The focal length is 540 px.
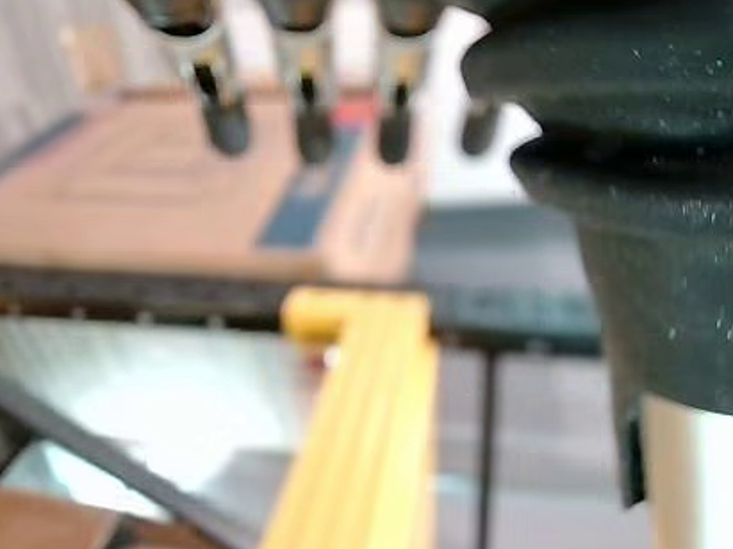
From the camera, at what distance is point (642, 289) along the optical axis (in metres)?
0.06

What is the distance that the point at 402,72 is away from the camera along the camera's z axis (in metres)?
0.14

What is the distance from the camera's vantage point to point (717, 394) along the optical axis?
0.210 ft

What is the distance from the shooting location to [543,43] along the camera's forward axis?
0.06 m

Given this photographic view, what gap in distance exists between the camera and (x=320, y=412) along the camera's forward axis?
0.27 metres

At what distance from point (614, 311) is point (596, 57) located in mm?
32

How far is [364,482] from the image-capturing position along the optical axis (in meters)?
0.24

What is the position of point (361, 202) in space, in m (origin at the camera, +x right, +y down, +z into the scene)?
(-0.006, -0.088, 0.654)

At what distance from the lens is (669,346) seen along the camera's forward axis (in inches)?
2.59

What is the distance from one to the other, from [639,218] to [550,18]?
0.077 feet

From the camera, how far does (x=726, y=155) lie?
53 mm

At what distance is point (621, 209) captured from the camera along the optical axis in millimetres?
59

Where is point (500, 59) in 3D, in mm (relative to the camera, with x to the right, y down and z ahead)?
(16, -26, 66)

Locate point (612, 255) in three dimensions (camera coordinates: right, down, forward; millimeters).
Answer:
(29, -2, 66)

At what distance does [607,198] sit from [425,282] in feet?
1.05

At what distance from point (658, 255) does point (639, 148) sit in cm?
1.2

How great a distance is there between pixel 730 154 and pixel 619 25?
0.02m
